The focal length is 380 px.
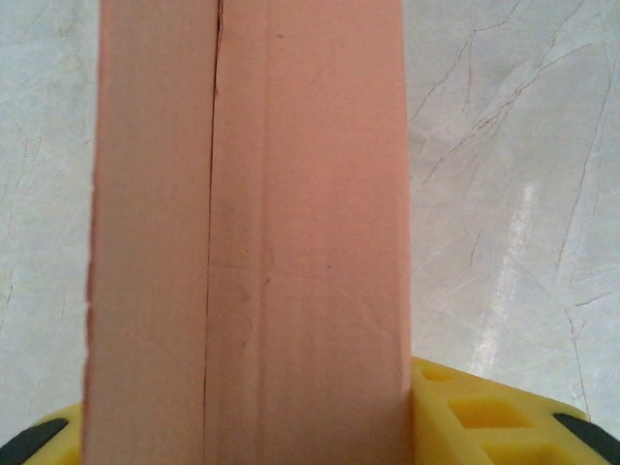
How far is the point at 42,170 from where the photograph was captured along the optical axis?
0.611 ft

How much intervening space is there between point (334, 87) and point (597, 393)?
17.9 cm

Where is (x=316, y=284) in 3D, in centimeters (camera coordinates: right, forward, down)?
(0.2, 6.9, 0.9)

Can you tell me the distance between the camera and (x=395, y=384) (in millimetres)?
68

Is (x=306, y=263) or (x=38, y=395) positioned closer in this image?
(x=306, y=263)

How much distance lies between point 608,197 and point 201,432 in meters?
0.20

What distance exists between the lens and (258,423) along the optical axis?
0.07 metres

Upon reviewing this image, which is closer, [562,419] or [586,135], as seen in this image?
[562,419]

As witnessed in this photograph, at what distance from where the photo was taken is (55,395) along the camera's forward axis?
0.17 metres

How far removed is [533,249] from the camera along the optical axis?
0.567ft

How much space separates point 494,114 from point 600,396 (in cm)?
13.4

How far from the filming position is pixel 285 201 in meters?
0.07

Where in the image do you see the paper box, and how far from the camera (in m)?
(252, 243), 0.070 m

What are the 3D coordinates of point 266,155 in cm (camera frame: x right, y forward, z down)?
(-0.7, 7.2, -1.5)

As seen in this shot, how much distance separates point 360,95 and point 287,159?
0.02m

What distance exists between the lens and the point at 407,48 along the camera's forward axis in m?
0.19

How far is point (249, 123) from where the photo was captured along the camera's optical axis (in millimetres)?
72
